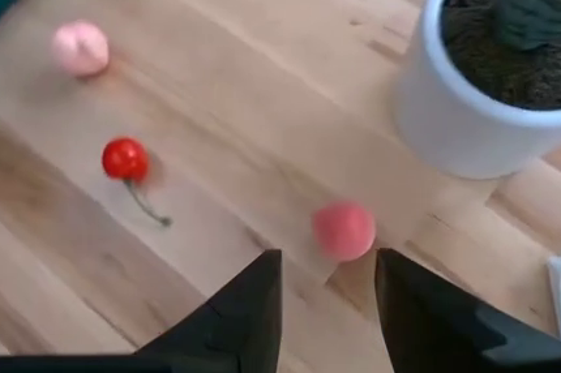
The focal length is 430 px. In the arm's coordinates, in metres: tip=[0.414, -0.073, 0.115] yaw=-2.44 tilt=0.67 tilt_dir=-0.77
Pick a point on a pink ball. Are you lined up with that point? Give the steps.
Pink ball: at (343, 230)
Spot straight below the gripper: (333, 297)
Error right in the picture ≈ 0.006 m
Error up in the picture ≈ 0.030 m
Picture right, in the arm's axes = (cos(yaw), sin(yaw)) = (cos(-2.44), sin(-2.44)) = (-0.764, -0.645)
Picture up, in the arm's axes = (-sin(yaw), cos(yaw)) = (0.645, -0.764)
Move = error right × picture right + error up × picture up = 0.006 × (-0.764, -0.645) + 0.030 × (0.645, -0.764) = (0.015, -0.027) m
Goal = tip + move = (0.414, -0.073) + (0.015, -0.027) = (0.429, -0.100) m
Length of the move = √(0.015² + (-0.027)²) = 0.031 m
Lined up (within 0.02 m)? 0.031 ≥ 0.02, so no
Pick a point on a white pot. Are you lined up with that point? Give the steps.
White pot: at (521, 82)
Spot straight below the gripper: (333, 297)
Error right in the picture ≈ 0.082 m
Error up in the picture ≈ 0.084 m
Picture right, in the arm's axes = (cos(yaw), sin(yaw)) = (cos(-2.44), sin(-2.44)) = (-0.764, -0.645)
Picture up, in the arm's axes = (-sin(yaw), cos(yaw)) = (0.645, -0.764)
Move = error right × picture right + error up × picture up = 0.082 × (-0.764, -0.645) + 0.084 × (0.645, -0.764) = (-0.008, -0.117) m
Goal = tip + move = (0.414, -0.073) + (-0.008, -0.117) = (0.406, -0.190) m
Length of the move = √((-0.008)² + (-0.117)²) = 0.117 m
Lined up (within 0.02 m)? 0.117 ≥ 0.02, so no
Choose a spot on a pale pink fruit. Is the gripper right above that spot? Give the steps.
Pale pink fruit: at (81, 47)
Spot straight below the gripper: (333, 297)
Error right in the picture ≈ -0.143 m
Error up in the picture ≈ 0.141 m
Picture right, in the arm's axes = (cos(yaw), sin(yaw)) = (cos(-2.44), sin(-2.44)) = (-0.764, -0.645)
Picture up, in the arm's axes = (-sin(yaw), cos(yaw)) = (0.645, -0.764)
Move = error right × picture right + error up × picture up = -0.143 × (-0.764, -0.645) + 0.141 × (0.645, -0.764) = (0.200, -0.015) m
Goal = tip + move = (0.414, -0.073) + (0.200, -0.015) = (0.614, -0.088) m
Length of the move = √(0.200² + (-0.015)²) = 0.201 m
Lined up (within 0.02 m)? 0.201 ≥ 0.02, so no
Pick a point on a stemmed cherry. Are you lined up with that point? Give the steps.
Stemmed cherry: at (124, 161)
Spot straight below the gripper: (333, 297)
Error right in the picture ≈ -0.112 m
Error up in the picture ≈ 0.071 m
Picture right, in the arm's axes = (cos(yaw), sin(yaw)) = (cos(-2.44), sin(-2.44)) = (-0.764, -0.645)
Picture up, in the arm's axes = (-sin(yaw), cos(yaw)) = (0.645, -0.764)
Move = error right × picture right + error up × picture up = -0.112 × (-0.764, -0.645) + 0.071 × (0.645, -0.764) = (0.131, 0.018) m
Goal = tip + move = (0.414, -0.073) + (0.131, 0.018) = (0.545, -0.055) m
Length of the move = √(0.131² + 0.018²) = 0.132 m
Lined up (within 0.02 m)? 0.132 ≥ 0.02, so no
